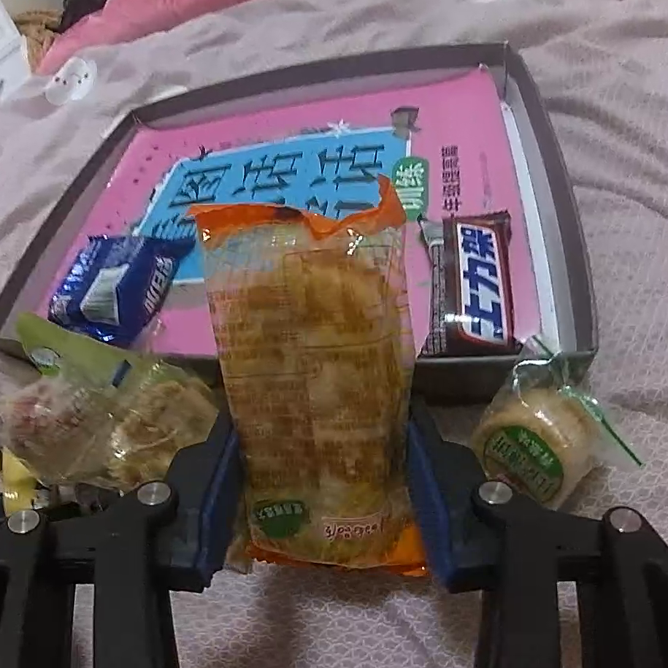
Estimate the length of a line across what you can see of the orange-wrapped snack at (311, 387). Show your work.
Real size ≈ 4.3 cm
Edges: (228, 401), (411, 372)
Size in the image = √((411 - 228)² + (401 - 372)²) = 185 px
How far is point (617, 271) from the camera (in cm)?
15.9
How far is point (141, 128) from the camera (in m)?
0.341
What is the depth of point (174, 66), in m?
0.401
